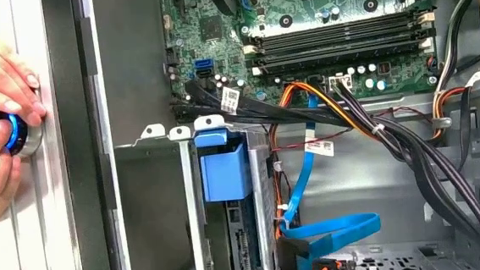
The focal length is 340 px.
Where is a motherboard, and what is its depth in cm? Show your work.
Location: (255, 23)
Edges: (163, 29), (434, 29)
Size in the image = 434 - 163 = 271 px
True size ≈ 24.7 cm
Distance = focal length * true size / size in the image = 340 * 24.7 / 271 = 31.0 cm
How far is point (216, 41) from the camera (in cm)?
32.8
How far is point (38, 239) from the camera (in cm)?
41.0
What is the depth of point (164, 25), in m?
0.335
